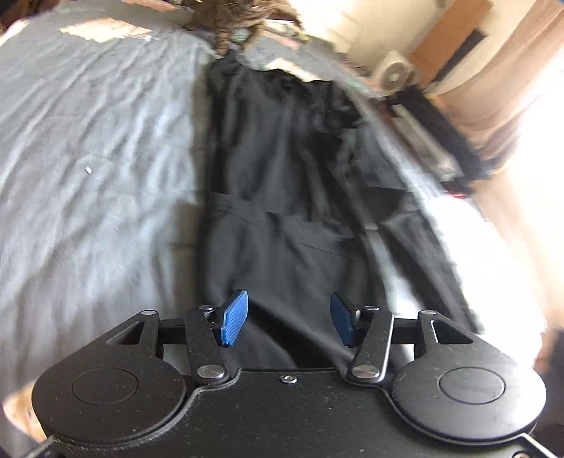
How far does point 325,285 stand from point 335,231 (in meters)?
0.077

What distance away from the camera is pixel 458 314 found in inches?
13.51

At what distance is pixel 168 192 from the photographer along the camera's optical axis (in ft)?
0.734

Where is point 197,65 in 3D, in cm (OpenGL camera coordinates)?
(-17.4, 31.9, -41.0)

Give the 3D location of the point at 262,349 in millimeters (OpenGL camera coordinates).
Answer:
(-18, -84, -176)

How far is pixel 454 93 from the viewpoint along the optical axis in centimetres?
134.9

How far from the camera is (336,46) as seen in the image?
1449 millimetres

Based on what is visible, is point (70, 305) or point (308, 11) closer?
point (70, 305)

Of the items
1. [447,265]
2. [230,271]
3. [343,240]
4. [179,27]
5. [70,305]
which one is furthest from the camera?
[179,27]

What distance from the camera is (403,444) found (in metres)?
0.035

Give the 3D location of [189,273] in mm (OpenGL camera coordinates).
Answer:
(-75, -31, -189)

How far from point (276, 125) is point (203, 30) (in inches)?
20.84

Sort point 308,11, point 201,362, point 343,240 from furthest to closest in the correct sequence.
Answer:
point 308,11 > point 343,240 > point 201,362

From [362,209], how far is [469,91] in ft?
5.527

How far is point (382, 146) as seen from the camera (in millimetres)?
617

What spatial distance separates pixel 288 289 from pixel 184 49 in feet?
1.806

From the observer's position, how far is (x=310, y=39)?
1290 millimetres

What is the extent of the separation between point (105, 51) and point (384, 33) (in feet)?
6.380

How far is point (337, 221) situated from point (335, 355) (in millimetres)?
162

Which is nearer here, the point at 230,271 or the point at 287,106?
the point at 230,271

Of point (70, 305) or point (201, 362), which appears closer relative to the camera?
point (201, 362)

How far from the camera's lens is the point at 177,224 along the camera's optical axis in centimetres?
21.0

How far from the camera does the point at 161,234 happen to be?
198 millimetres
